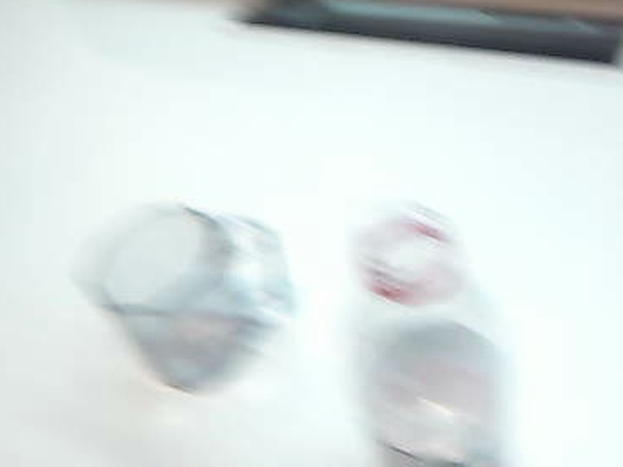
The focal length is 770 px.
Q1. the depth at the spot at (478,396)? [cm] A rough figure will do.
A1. 29cm

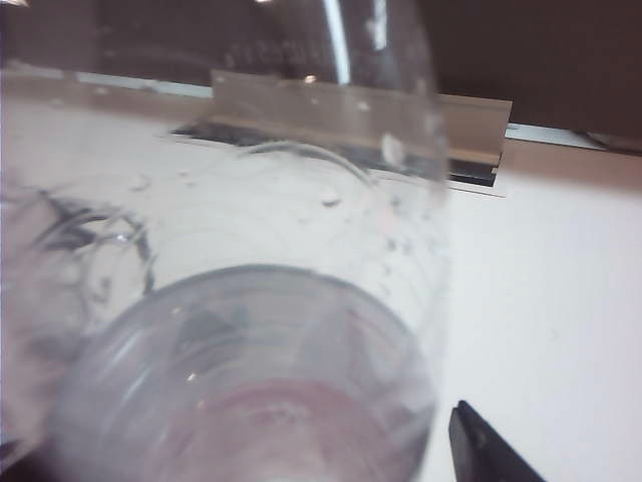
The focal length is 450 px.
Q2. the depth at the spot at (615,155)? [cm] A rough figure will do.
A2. 49cm

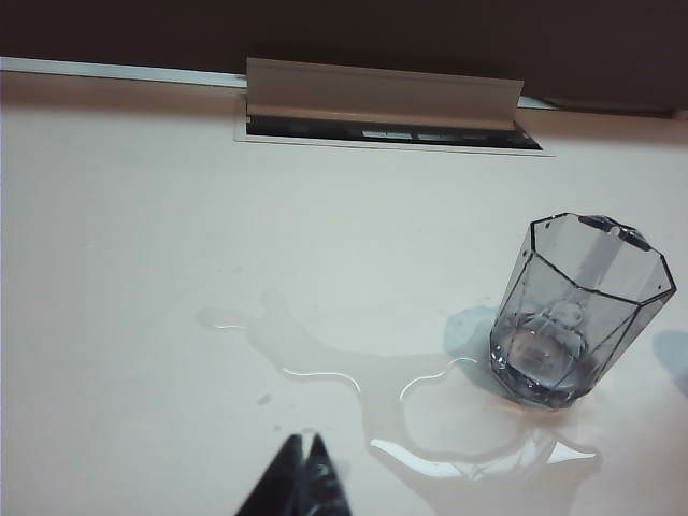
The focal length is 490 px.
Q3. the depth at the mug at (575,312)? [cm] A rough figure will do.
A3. 26cm

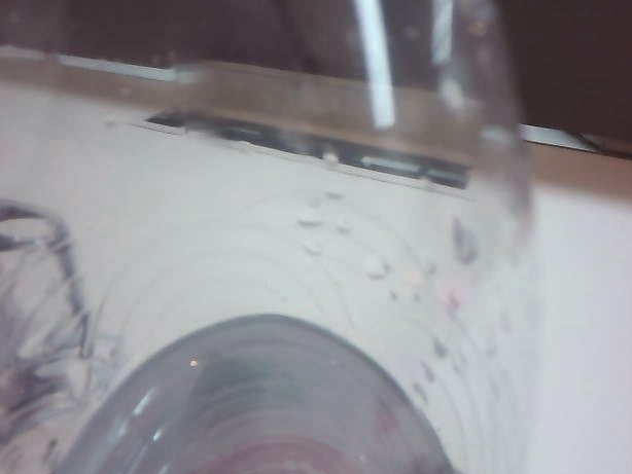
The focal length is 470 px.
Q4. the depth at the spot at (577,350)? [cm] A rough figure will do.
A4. 26cm

